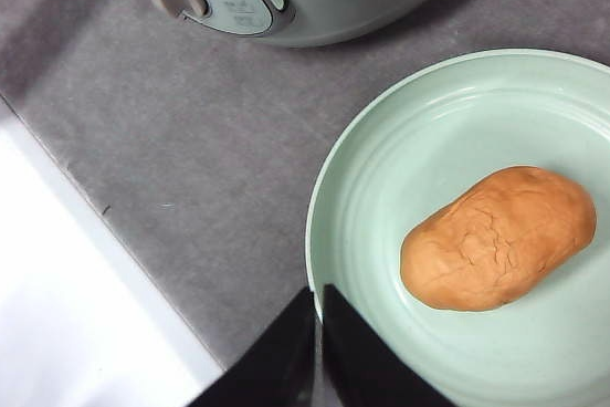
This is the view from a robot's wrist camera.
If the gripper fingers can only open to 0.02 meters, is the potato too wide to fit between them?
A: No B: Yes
B
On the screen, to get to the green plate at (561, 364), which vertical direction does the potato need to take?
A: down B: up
A
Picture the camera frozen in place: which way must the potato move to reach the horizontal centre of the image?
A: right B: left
B
